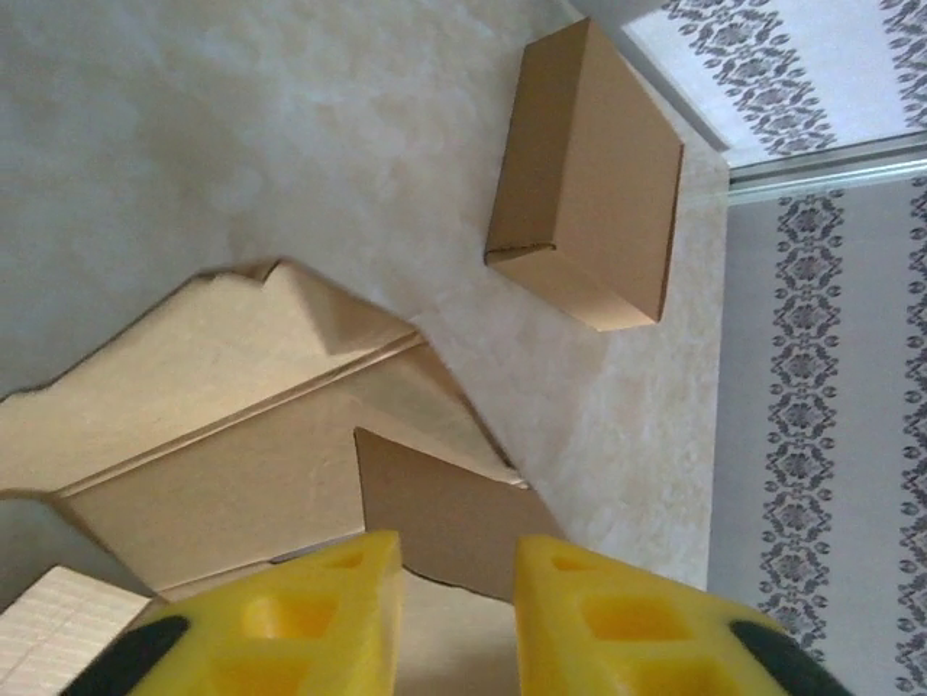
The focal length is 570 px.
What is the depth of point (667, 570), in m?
0.571
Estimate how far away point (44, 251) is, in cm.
19.1
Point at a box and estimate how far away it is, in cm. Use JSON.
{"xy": [584, 213], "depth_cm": 34.6}
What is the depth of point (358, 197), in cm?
28.6
